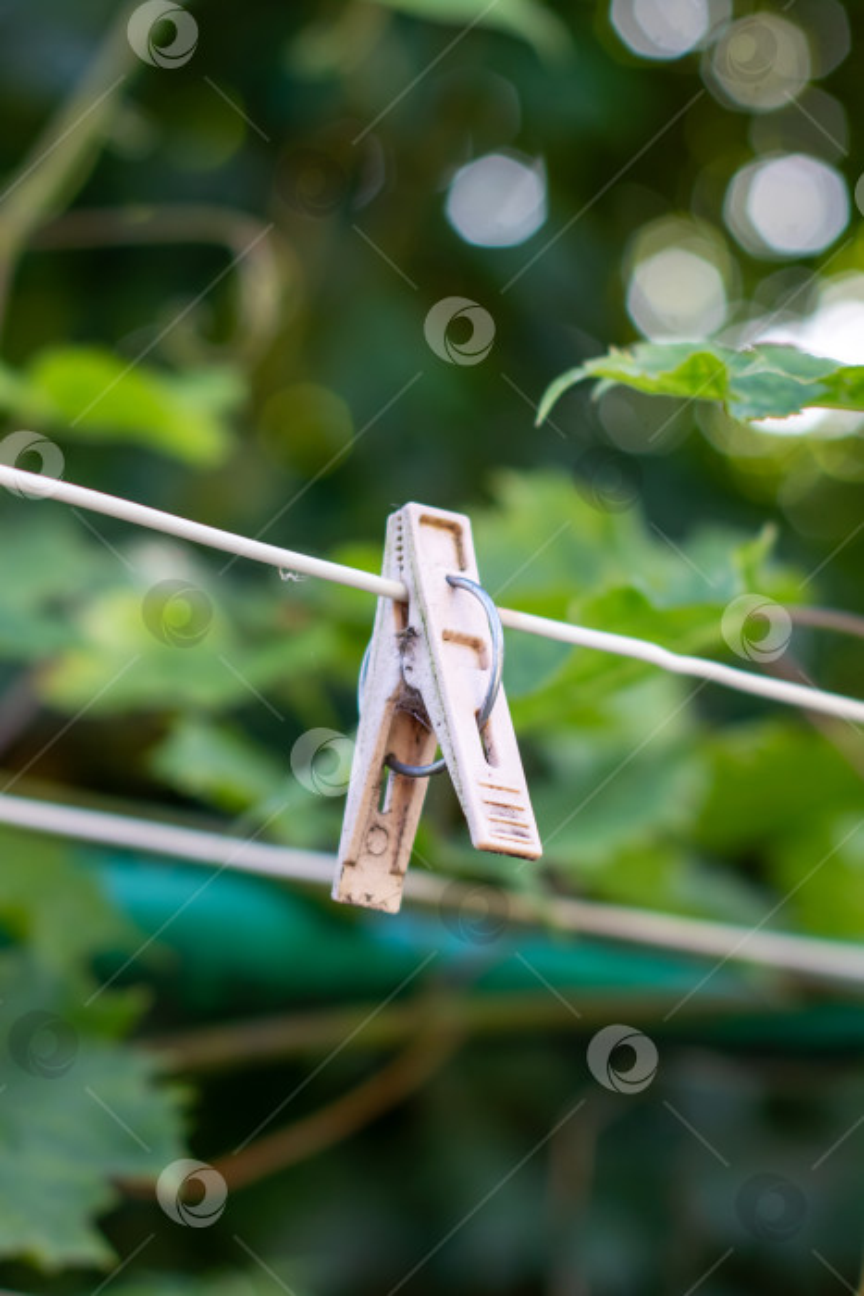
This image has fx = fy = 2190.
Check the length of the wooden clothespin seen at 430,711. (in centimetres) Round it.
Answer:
Approx. 7 centimeters
